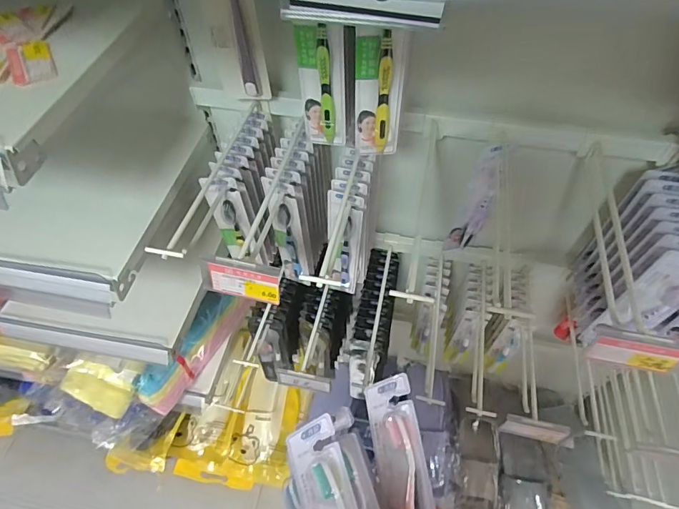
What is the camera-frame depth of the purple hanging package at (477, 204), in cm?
65.2
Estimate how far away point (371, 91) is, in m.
0.41
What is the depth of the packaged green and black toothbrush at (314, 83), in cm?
42.9
